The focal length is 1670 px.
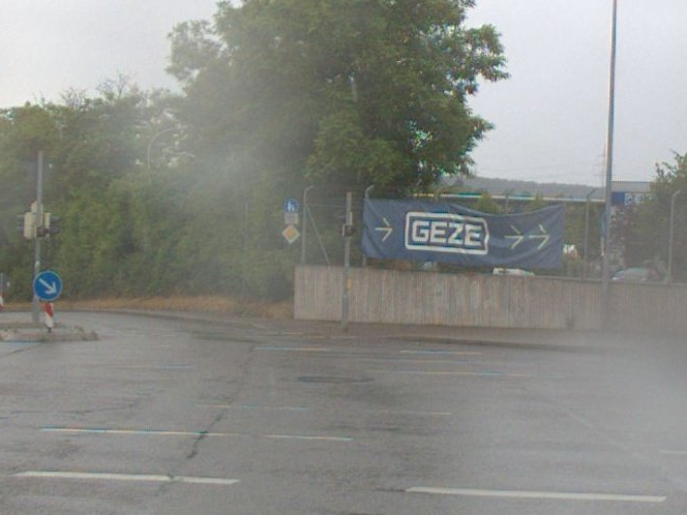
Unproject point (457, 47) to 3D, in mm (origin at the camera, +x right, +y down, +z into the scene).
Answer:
(3438, -6010, 49931)

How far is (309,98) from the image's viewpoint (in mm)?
50419

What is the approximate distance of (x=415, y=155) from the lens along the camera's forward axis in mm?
51547

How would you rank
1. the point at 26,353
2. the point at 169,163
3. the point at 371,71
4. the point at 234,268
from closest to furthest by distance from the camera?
the point at 26,353
the point at 371,71
the point at 234,268
the point at 169,163

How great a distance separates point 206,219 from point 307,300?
1958 centimetres

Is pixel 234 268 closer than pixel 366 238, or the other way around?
pixel 366 238

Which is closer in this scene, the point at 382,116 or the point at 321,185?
the point at 382,116

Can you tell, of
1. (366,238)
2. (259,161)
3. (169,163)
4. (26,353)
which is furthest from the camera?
(169,163)

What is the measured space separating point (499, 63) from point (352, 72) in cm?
579

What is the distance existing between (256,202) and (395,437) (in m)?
41.6

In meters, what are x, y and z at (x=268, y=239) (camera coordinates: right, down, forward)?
(-2.36, -0.55, 53.31)

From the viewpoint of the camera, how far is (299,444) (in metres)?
14.7

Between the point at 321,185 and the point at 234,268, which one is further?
the point at 234,268

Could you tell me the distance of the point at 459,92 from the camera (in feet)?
169

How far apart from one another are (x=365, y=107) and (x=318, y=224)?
4105 millimetres

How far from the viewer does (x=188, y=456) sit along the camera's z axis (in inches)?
543

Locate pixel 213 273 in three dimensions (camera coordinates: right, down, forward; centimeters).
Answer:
(-478, 57, 6261)

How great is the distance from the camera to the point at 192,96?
2433 inches

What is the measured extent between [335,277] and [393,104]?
537cm

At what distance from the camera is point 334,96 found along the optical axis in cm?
4913

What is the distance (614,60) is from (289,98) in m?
16.4

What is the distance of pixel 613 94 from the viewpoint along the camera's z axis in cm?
3892

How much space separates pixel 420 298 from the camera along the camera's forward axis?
43.8 meters
